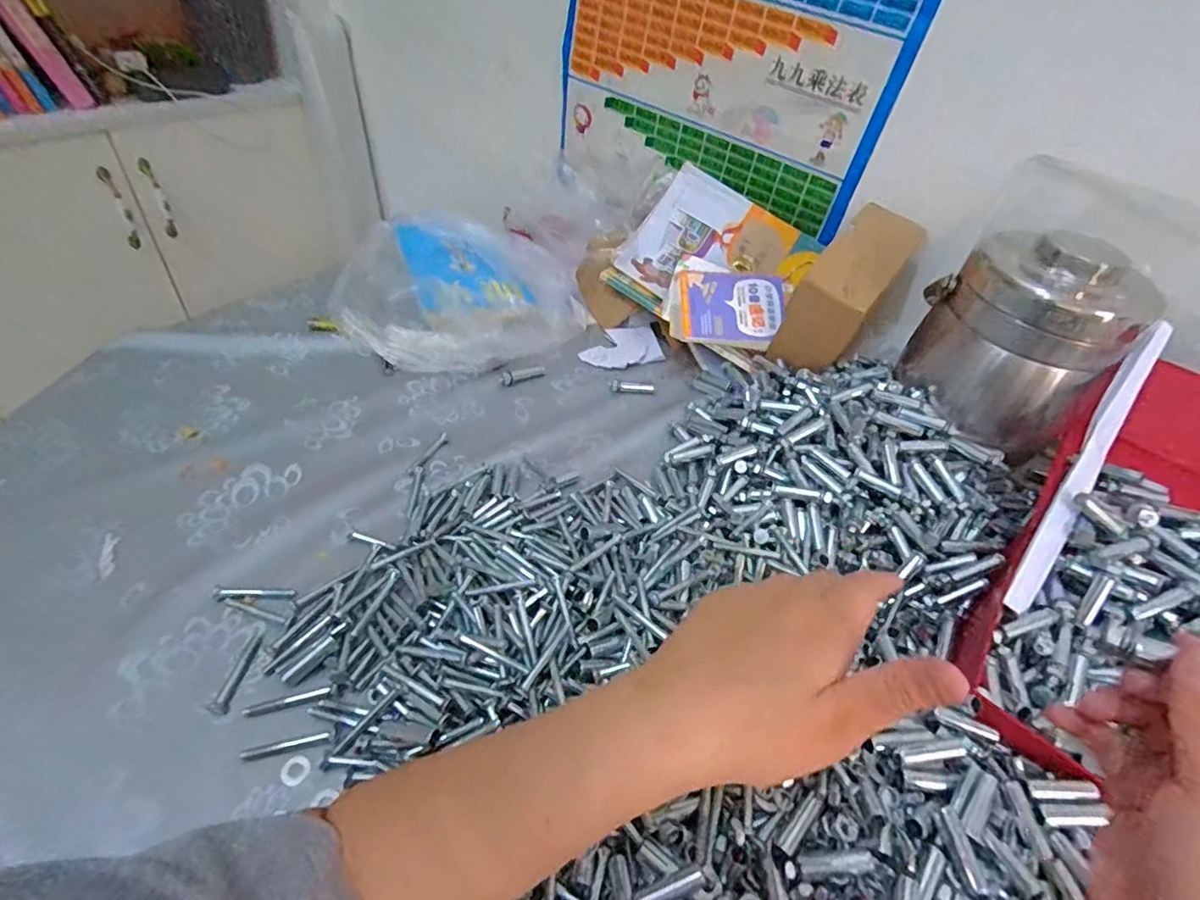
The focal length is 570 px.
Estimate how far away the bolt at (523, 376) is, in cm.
65.1
